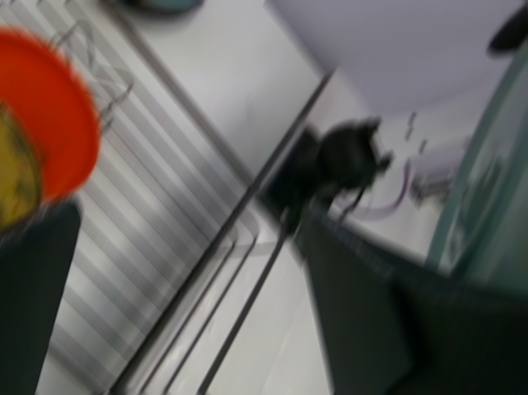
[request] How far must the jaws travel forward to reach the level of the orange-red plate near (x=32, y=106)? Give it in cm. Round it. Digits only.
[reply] 18
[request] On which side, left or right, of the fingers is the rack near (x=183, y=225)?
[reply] left
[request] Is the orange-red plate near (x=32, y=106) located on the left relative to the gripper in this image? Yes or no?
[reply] yes
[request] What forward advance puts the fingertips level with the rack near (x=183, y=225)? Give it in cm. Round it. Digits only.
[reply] 18
